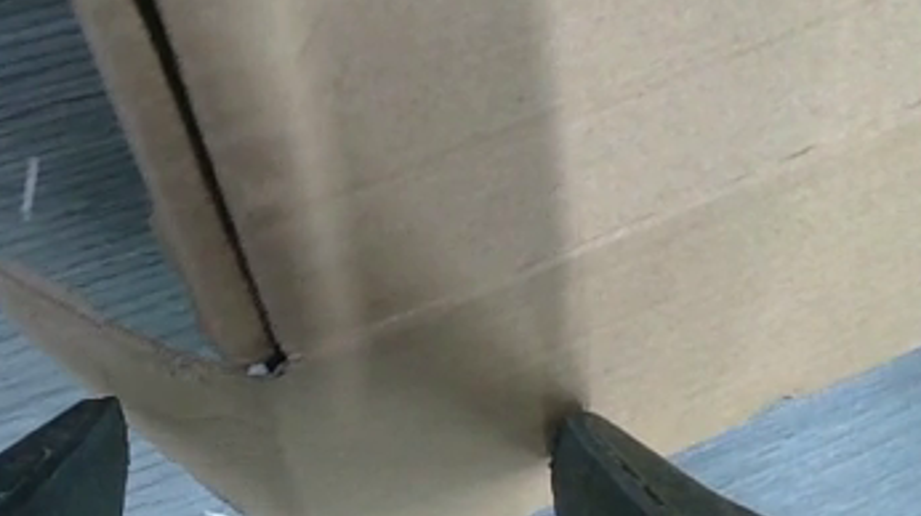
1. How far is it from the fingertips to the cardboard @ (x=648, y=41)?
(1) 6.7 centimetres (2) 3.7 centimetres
1
